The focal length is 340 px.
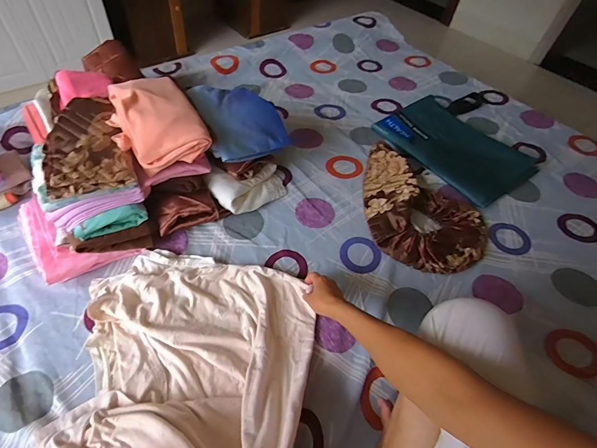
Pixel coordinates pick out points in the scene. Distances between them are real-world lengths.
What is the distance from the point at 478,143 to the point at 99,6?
5.317 feet

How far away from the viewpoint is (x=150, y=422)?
470 mm

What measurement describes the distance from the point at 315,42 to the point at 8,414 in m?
1.323

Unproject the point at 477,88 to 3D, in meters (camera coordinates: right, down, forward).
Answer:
(0.585, -0.446, 1.189)

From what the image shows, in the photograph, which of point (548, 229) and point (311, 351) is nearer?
point (311, 351)

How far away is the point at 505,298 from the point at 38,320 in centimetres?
89.7

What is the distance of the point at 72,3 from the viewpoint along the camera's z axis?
1374mm

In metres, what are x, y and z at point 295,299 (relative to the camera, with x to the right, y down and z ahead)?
(-0.008, 0.147, 0.668)

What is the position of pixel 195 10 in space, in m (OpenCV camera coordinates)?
(-0.672, -1.377, 2.162)

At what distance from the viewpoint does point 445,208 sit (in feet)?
2.737

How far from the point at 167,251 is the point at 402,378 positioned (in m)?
0.491

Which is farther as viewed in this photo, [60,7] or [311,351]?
[60,7]

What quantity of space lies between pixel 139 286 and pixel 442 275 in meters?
0.606

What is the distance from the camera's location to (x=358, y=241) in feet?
2.547

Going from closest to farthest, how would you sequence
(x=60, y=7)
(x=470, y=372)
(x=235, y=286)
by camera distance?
(x=470, y=372), (x=235, y=286), (x=60, y=7)

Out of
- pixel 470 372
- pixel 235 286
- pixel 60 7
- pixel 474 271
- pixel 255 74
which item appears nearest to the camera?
pixel 470 372

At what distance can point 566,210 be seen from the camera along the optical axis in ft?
2.912

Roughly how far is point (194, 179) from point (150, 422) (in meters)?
0.446

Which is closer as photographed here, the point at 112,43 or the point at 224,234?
the point at 224,234

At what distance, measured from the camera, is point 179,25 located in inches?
67.35

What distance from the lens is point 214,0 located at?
2103 mm

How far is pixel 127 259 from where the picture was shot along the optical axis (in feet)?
2.226

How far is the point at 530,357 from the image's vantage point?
624mm
